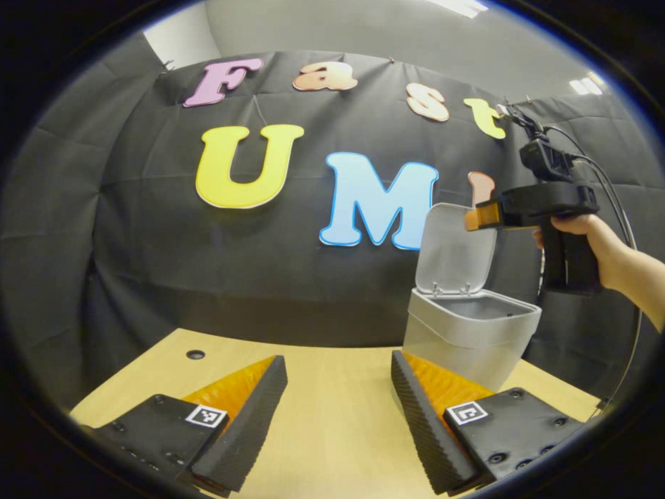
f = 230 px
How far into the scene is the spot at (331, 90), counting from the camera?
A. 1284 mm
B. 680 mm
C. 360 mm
B
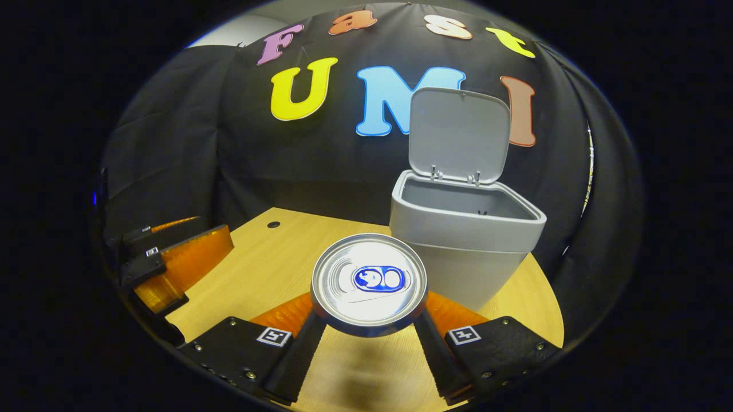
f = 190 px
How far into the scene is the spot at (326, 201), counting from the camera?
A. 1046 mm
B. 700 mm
B
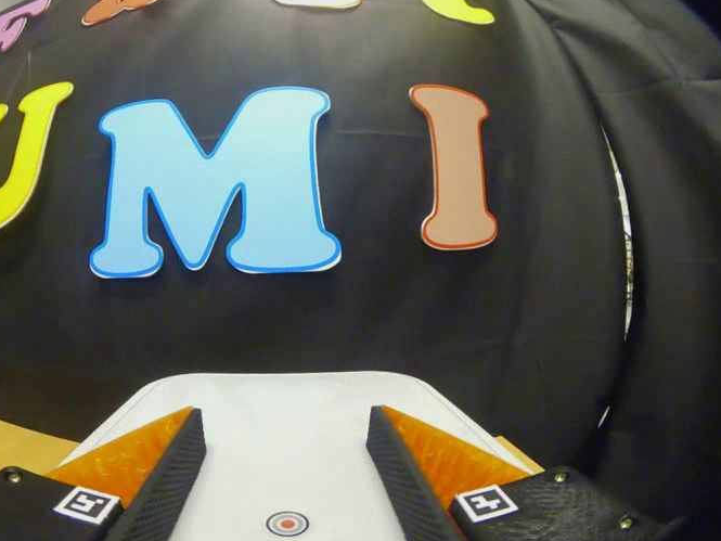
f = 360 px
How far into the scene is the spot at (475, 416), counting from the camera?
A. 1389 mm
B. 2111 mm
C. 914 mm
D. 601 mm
D
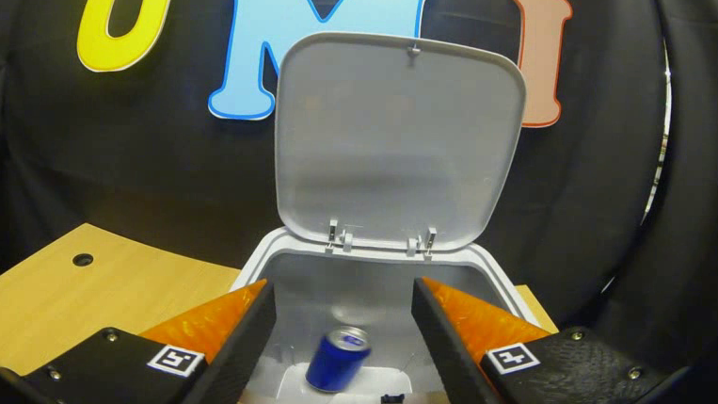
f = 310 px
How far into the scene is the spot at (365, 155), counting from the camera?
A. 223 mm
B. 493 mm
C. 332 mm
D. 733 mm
A
